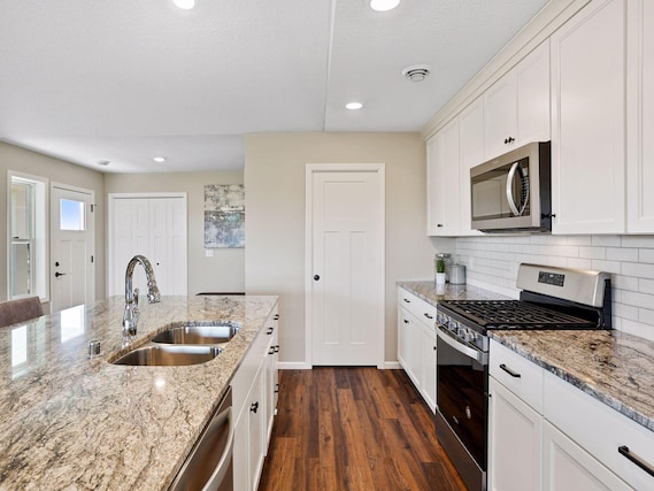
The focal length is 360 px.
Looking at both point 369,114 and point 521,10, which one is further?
point 369,114

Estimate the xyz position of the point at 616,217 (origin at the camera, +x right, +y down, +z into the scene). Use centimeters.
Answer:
(109, -10, 141)

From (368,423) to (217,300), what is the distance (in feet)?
4.52

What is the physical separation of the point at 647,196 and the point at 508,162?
2.55ft

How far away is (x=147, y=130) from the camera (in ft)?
11.7

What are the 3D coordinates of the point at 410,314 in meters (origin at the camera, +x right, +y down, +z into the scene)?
(0.72, 0.59, 3.14)

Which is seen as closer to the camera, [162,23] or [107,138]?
[162,23]

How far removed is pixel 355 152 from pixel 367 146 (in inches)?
5.1

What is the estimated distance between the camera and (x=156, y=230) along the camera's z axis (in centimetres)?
581

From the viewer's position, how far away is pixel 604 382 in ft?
3.58

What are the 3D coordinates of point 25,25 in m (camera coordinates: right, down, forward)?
(-1.56, -1.13, 1.80)

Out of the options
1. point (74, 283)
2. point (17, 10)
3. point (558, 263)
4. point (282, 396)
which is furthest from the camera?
point (74, 283)

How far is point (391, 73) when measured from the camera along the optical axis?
2.35 m

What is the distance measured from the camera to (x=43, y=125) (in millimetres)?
3323

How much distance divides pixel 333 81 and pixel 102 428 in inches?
91.1

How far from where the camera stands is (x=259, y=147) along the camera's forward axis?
365cm

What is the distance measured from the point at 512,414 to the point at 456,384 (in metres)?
0.53

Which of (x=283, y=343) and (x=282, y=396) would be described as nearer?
(x=282, y=396)

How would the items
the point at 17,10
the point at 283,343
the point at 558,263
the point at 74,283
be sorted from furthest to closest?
1. the point at 74,283
2. the point at 283,343
3. the point at 558,263
4. the point at 17,10

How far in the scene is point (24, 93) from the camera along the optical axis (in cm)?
261

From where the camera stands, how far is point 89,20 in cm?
176

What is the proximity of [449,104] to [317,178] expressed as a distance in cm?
139

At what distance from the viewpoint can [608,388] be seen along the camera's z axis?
1055 millimetres
